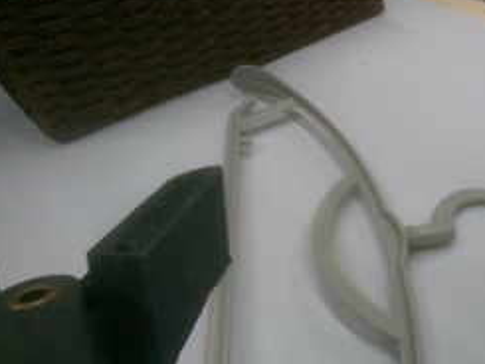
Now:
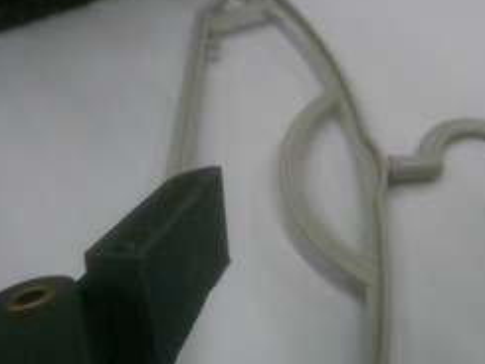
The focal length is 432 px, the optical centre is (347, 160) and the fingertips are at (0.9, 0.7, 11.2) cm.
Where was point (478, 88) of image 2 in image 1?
[479, 161]
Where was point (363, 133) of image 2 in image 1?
[382, 208]
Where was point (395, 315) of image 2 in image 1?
out of view
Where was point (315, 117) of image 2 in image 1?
[340, 198]
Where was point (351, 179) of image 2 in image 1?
[376, 249]
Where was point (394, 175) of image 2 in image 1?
[413, 242]
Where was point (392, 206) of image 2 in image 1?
[415, 270]
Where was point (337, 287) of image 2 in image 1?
[374, 347]
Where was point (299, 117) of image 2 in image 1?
[326, 198]
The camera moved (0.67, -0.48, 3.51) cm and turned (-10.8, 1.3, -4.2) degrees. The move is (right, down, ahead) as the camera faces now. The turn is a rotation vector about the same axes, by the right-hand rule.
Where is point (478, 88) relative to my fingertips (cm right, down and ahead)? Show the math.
Match in image 1: (479, 161)
Lens distortion: small
Corrected for the turn = (479, 161) rotated by (10.8, -1.3, 4.2) degrees = (473, 88)
Disparity in x = 473 - 478 = -5 px, too small to triangulate
Estimated depth ≈ 26.8 cm
Right of the camera = (x - centre x) * depth / focal length = (478 - 347) * 26.8 / 432 = 8.1 cm
Down from the camera = (y - centre y) * depth / focal length = (88 - 160) * 26.8 / 432 = -4.5 cm
Offset = (right, down, depth) - fingertips = (8.1, -4.5, 26.8) - (0.9, 0.7, 11.2) = (7.2, -5.2, 15.6) cm
Between the fingers? no
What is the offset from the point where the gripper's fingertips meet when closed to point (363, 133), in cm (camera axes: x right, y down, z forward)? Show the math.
Match in image 1: (382, 208)
Lens distortion: small
Corrected for the turn = (382, 208) rotated by (10.8, -1.3, 4.2) degrees = (371, 128)
Disparity in x = 371 - 363 = 8 px, too small to triangulate
Estimated depth ≈ 22.9 cm
Right of the camera = (x - centre x) * depth / focal length = (363 - 347) * 22.9 / 432 = 0.8 cm
Down from the camera = (y - centre y) * depth / focal length = (133 - 160) * 22.9 / 432 = -1.4 cm
Offset = (right, down, depth) - fingertips = (0.8, -1.4, 22.9) - (0.9, 0.7, 11.2) = (-0.1, -2.1, 11.7) cm
Between the fingers? no
